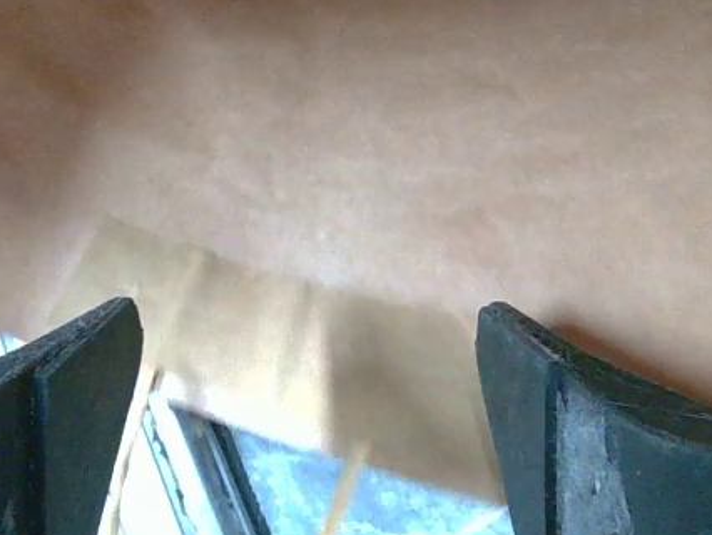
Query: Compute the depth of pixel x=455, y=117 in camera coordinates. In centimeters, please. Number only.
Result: 21.4
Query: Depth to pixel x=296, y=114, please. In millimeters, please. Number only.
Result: 228
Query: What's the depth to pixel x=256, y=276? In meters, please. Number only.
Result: 0.213
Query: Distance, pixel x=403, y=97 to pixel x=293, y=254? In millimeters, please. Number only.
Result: 65
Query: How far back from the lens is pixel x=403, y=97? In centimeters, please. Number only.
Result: 22.1
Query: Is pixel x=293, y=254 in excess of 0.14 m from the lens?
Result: Yes.
